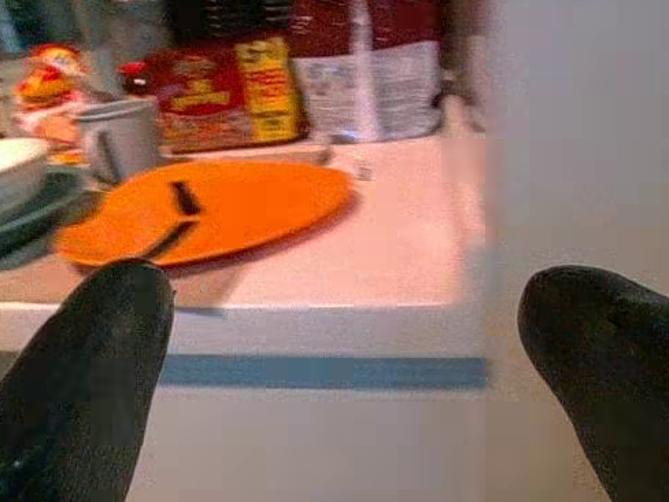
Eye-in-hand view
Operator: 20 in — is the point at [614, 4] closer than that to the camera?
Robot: Yes
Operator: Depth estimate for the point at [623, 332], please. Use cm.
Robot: 7.8 cm
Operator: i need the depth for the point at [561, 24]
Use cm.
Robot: 22.4 cm
